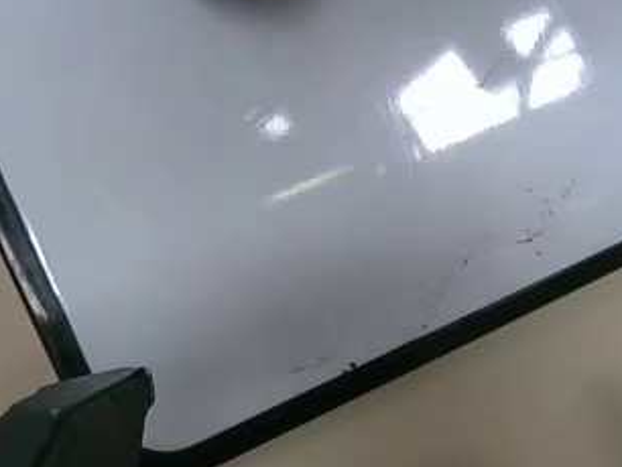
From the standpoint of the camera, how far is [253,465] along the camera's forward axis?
0.132 meters

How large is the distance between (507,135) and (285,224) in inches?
1.81

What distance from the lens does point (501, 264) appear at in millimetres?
146

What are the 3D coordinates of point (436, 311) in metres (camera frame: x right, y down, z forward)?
(0.022, 0.014, 0.141)

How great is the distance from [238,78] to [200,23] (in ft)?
0.035

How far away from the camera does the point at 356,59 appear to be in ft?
0.476

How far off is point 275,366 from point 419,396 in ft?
0.088

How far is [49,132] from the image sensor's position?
13.0cm

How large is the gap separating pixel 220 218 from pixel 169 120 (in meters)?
0.018

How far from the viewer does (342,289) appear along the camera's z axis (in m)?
0.138

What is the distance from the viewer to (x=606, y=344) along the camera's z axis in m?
0.146

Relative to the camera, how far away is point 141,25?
136mm

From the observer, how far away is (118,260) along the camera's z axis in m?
0.129

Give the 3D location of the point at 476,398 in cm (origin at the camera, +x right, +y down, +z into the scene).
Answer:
(2.9, 2.9, 13.9)

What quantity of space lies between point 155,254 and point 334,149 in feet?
0.117

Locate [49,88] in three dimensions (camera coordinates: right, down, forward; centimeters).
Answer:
(-4.1, -2.3, 13.1)

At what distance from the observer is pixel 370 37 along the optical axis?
14.6 centimetres

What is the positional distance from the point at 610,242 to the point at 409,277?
0.042m
